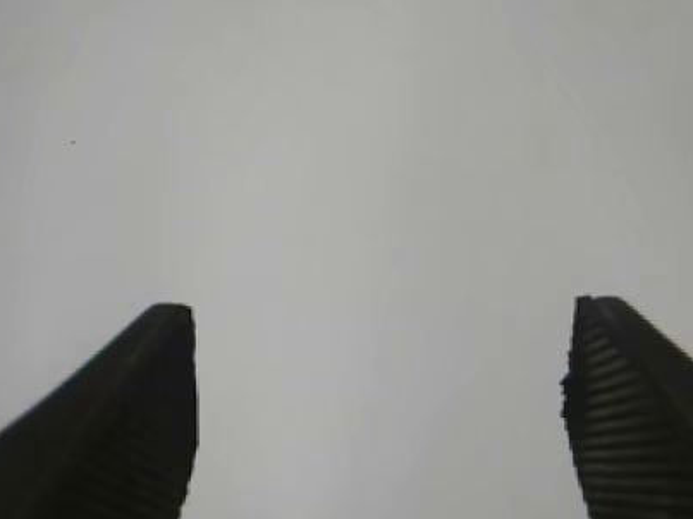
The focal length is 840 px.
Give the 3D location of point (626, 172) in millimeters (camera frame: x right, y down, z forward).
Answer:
(149, -46, 440)

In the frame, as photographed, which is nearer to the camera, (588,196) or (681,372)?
(681,372)

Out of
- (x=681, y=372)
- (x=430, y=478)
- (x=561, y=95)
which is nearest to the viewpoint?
(x=681, y=372)

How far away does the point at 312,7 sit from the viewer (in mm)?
499

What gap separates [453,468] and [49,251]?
213 mm

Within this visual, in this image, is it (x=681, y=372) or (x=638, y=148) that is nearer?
(x=681, y=372)

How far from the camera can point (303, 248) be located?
414 mm

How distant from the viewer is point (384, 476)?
0.358 m

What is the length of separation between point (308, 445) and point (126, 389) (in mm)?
277

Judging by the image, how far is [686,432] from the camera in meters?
0.083

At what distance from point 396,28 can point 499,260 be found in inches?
6.52

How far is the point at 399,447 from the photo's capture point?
0.364m

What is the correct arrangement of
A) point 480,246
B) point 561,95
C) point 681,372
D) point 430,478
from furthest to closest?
1. point 561,95
2. point 480,246
3. point 430,478
4. point 681,372

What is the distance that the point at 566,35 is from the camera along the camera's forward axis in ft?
1.612

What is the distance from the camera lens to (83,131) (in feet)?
1.471

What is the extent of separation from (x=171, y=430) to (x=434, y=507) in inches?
10.29

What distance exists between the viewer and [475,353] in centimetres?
38.6

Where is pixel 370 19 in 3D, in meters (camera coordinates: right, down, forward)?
(0.014, -0.143, 0.495)

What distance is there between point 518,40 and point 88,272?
0.273 meters

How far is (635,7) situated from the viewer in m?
0.504

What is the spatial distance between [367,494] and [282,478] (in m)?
0.035

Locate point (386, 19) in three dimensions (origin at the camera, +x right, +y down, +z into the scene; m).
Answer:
(0.023, -0.144, 0.495)

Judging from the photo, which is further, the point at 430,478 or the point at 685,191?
the point at 685,191
